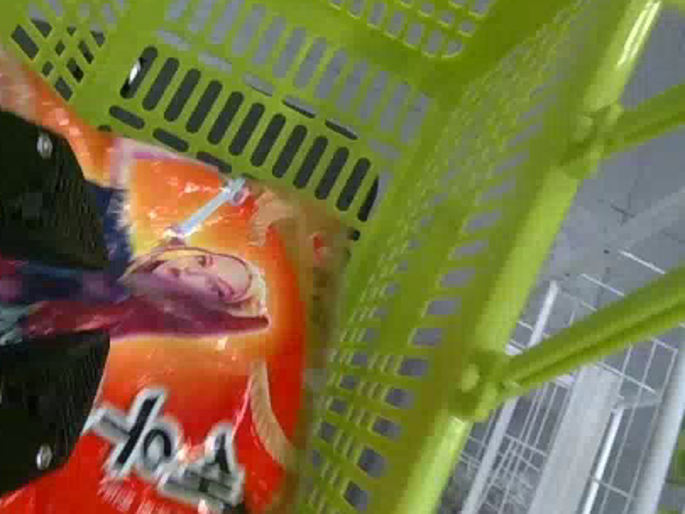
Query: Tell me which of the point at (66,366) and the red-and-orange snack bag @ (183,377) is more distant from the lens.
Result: The red-and-orange snack bag @ (183,377)
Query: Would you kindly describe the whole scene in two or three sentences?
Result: A shiny red-and-orange package with a person's picture and Korean lettering lies in a bright green plastic basket with slotted sides. Dark gripper parts reach in from the left edge. Outside the basket, on the right, there is a white wire rack and a grey floor.
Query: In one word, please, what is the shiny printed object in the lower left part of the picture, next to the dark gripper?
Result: Bag
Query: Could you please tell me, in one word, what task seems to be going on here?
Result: Shopping
